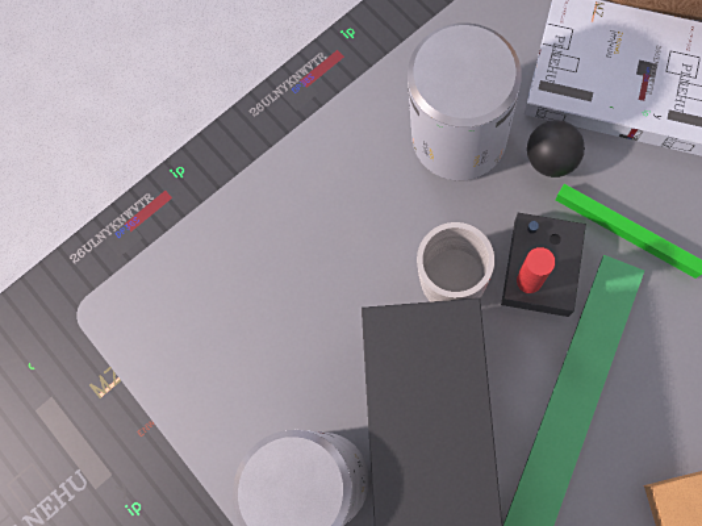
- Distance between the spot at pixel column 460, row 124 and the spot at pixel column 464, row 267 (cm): 12
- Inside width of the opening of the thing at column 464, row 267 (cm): 4
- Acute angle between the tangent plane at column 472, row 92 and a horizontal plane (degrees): 0
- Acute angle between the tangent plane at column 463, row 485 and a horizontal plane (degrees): 0
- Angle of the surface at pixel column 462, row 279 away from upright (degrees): 90
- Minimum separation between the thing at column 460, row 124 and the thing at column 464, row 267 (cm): 5
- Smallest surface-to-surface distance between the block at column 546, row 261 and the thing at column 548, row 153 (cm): 3
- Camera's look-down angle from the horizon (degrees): 75
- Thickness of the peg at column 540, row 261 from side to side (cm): 2
